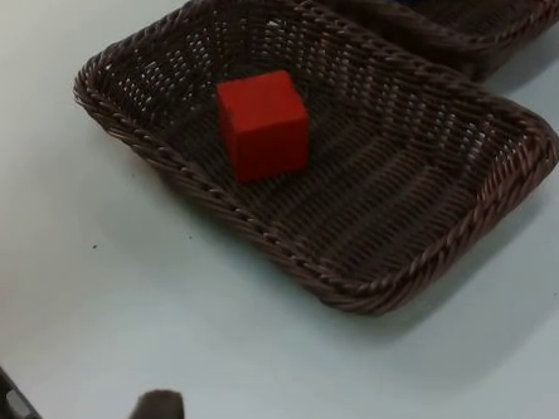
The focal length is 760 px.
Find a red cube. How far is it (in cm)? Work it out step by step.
Location: (262, 111)
Edge pixels: (255, 77), (275, 174)
Size in pixels = sqrt((275 - 255)^2 + (174 - 77)^2) = 99 px
Physical size ≈ 6.7 cm
Depth = focal length * physical size / size in pixels = 760 * 6.7 / 99 = 51.4 cm
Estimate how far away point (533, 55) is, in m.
0.625
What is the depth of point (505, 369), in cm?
44.0
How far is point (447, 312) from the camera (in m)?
0.467
